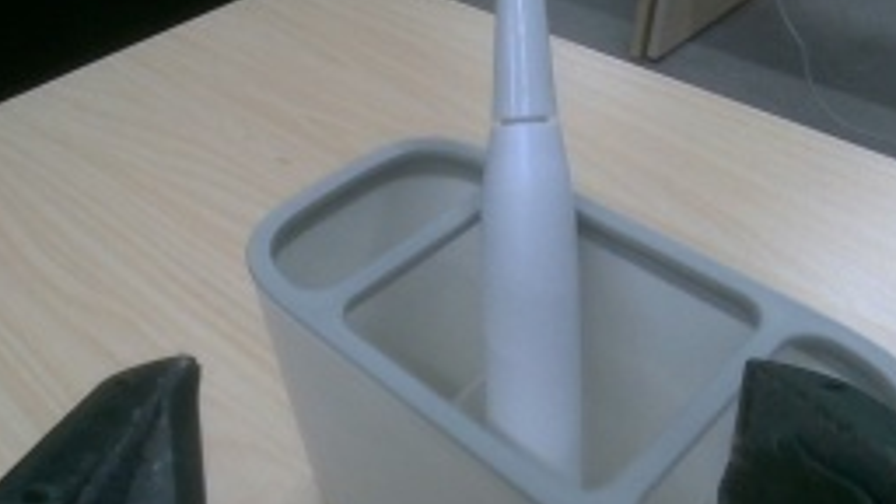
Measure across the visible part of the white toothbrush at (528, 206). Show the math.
Real span ≈ 2.1 cm
Opposite edges: (484, 207), (575, 205)
Span in pixels = sqrt((575 - 484)^2 + (207 - 205)^2) = 91 px
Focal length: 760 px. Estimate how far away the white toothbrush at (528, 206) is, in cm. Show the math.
Depth = focal length * real span / span in pixels = 760 * 2.1 / 91 = 17.5 cm
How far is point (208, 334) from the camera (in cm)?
32.2
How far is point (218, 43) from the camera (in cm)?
49.5
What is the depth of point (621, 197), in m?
0.368
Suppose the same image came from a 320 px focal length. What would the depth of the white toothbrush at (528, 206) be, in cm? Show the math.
Depth = focal length * real span / span in pixels = 320 * 2.1 / 91 = 7.4 cm
